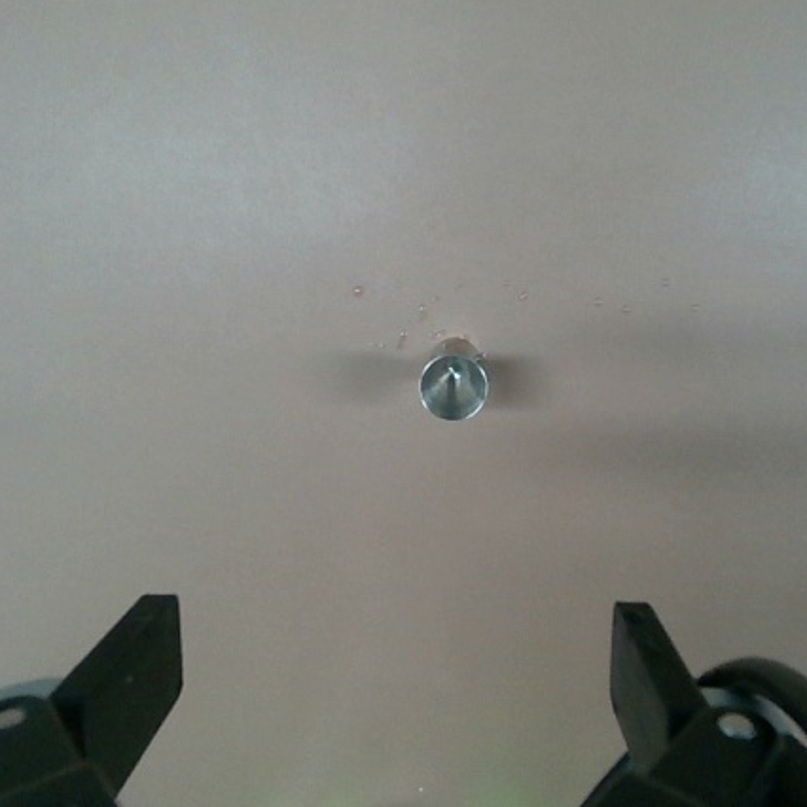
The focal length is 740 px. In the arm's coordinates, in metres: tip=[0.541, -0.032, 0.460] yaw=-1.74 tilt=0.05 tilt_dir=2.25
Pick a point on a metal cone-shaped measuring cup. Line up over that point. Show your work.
Metal cone-shaped measuring cup: pixel (457, 376)
Spot straight below the gripper: (449, 368)
Error right in the image ≈ 0.006 m
Error up in the image ≈ -0.006 m
Image right, in the arm's axes = (cos(yaw), sin(yaw)) = (cos(-1.74), sin(-1.74)) = (-0.168, -0.986)
Image up, in the arm's axes = (-sin(yaw), cos(yaw)) = (0.986, -0.168)
Move = error right * image right + error up * image up = 0.006 * (-0.168, -0.986) + (-0.006) * (0.986, -0.168) = (-0.007, -0.005) m
Goal = tip + move = (0.541, -0.032) + (-0.007, -0.005) = (0.534, -0.037) m
Length of the move = sqrt((-0.007)^2 + (-0.005)^2) = 0.009 m
Lined up before moving (within 0.02 m)? 0.009 < 0.02, so yes
